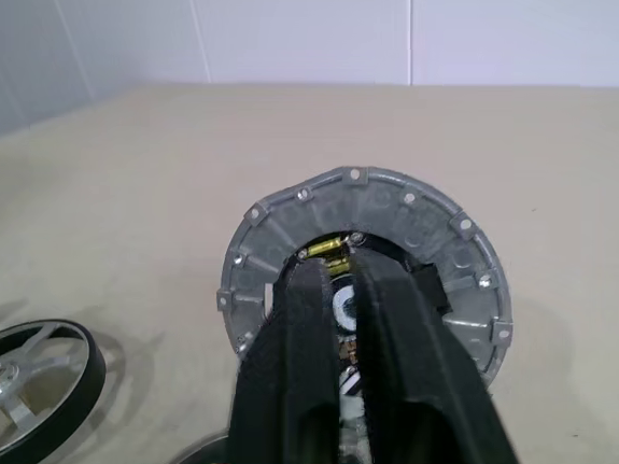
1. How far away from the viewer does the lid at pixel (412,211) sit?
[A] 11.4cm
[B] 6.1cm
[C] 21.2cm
[A]
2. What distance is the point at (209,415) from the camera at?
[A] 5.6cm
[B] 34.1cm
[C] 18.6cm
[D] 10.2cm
[C]
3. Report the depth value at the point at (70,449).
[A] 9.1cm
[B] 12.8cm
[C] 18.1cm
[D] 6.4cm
[C]
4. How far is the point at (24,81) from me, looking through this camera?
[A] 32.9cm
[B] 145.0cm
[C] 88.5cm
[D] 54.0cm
[C]
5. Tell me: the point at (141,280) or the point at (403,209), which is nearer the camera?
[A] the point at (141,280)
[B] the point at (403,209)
[B]
